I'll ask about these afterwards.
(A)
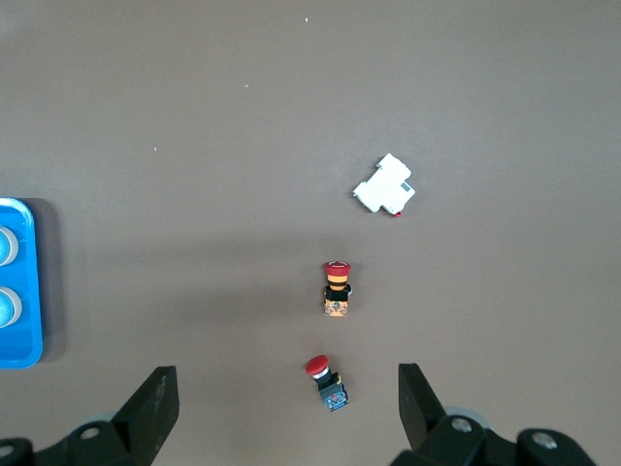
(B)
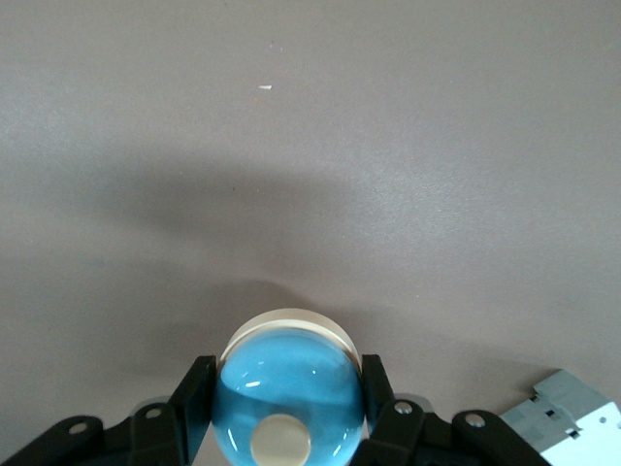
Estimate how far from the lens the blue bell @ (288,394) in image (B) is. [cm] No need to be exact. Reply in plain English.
About 13 cm.
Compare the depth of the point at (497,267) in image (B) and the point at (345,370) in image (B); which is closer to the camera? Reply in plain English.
The point at (345,370) in image (B) is the nearer one.
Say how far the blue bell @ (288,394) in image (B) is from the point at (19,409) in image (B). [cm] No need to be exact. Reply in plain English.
The distance is about 19 cm.
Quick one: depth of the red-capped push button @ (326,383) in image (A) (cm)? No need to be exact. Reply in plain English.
58 cm from the camera.
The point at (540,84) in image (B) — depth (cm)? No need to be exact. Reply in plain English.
The point at (540,84) in image (B) sits about 20 cm away.
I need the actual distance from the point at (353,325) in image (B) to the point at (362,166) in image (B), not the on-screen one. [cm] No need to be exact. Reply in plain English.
It comes to 9 cm.
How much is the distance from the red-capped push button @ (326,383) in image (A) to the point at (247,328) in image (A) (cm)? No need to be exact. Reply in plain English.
Approximately 15 cm.
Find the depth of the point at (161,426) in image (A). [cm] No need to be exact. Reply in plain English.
13 cm, roughly.
